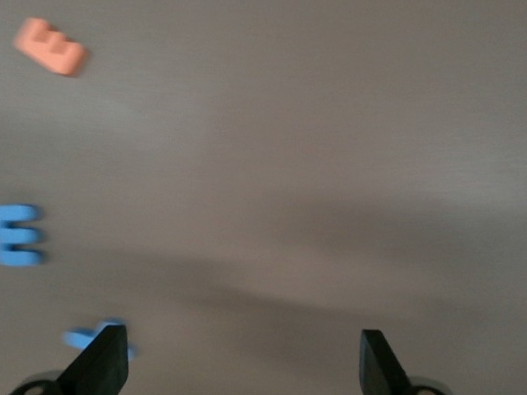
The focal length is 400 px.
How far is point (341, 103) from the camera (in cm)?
23.6
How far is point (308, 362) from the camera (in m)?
0.250
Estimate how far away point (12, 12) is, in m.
0.230
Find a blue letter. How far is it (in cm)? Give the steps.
Pixel: (7, 236)
Endpoints: (12, 205), (16, 265)
Apparent span = sqrt((16 - 12)**2 + (265 - 205)**2) = 60 px
Real span ~ 3.6 cm
Depth = focal length * real span / apparent span = 400 * 3.6 / 60 = 24.0 cm
